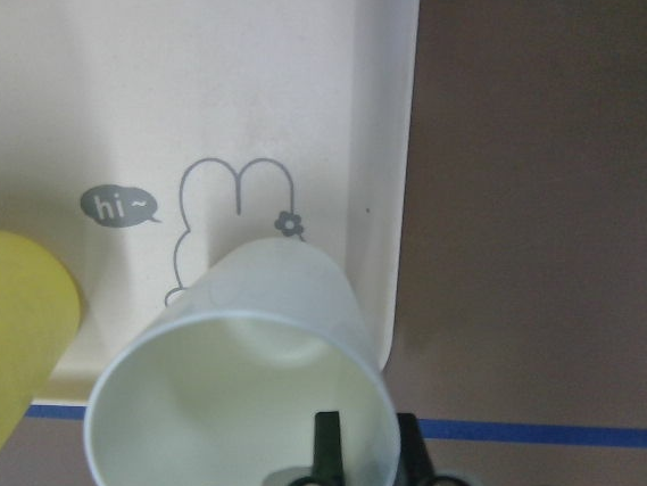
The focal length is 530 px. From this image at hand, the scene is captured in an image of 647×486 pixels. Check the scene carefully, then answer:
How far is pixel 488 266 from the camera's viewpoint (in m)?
0.202

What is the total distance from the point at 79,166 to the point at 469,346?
0.165m

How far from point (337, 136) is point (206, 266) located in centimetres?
7.1

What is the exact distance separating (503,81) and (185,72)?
0.355 feet

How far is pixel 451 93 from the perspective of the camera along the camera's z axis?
183 millimetres

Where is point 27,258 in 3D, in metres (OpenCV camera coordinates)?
(-0.104, 0.006, 0.186)

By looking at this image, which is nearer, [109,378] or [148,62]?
[109,378]

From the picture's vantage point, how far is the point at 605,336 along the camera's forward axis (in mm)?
210

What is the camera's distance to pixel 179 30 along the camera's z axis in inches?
6.97

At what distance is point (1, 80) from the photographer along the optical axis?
18.4cm

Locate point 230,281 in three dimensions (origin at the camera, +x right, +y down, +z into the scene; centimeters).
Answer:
(-2.8, 1.2, 16.0)

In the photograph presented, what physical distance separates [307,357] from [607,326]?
0.121 m

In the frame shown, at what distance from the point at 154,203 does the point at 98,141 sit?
0.093ft

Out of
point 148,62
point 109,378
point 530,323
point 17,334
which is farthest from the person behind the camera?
point 530,323

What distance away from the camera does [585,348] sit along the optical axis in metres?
0.212

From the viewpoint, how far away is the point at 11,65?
0.598ft

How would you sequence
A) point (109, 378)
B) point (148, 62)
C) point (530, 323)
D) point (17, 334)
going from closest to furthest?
point (109, 378) → point (17, 334) → point (148, 62) → point (530, 323)

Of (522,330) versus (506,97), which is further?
(522,330)

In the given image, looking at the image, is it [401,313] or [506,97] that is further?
[401,313]

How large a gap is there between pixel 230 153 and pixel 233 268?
0.043 metres

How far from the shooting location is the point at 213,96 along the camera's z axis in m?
0.184

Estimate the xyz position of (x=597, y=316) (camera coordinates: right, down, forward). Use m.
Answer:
(0.109, 0.029, 0.208)

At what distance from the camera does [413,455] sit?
130 mm
